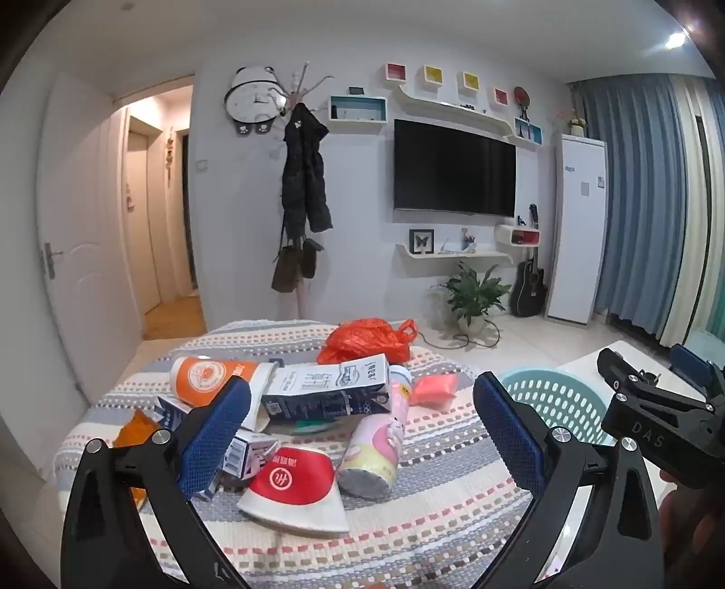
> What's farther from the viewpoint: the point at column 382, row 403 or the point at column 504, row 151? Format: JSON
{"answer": "point at column 504, row 151"}
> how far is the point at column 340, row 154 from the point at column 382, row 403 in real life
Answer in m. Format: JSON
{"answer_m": 1.70}
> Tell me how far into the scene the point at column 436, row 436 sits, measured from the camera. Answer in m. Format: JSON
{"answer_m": 0.28}
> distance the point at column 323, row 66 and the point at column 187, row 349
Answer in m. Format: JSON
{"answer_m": 1.86}
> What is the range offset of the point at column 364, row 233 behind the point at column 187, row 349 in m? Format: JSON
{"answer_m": 1.40}
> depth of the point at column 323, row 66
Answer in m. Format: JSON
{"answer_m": 1.34}
